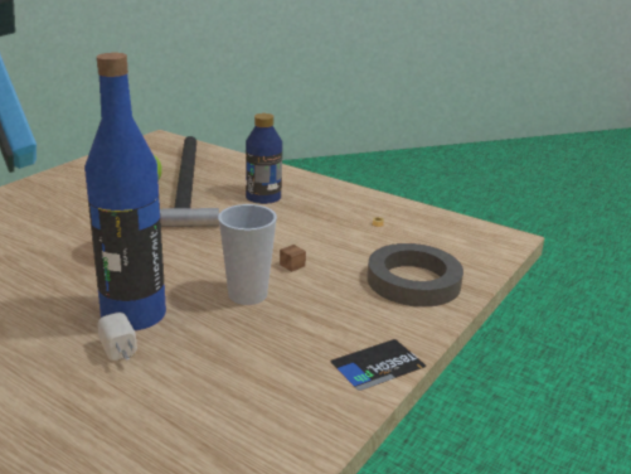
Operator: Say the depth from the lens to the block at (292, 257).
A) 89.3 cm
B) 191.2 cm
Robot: A)
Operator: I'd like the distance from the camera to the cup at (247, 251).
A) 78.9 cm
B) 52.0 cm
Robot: A)
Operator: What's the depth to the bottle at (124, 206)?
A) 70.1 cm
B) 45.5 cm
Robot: A)
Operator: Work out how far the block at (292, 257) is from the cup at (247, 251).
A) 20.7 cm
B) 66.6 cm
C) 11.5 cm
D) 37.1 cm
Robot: C)
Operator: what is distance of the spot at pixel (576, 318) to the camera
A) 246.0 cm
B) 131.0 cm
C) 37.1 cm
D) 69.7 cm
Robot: A)
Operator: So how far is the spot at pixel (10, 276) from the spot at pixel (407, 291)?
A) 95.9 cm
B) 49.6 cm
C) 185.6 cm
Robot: B)
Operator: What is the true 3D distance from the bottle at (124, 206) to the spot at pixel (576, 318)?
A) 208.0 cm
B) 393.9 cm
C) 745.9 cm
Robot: A)
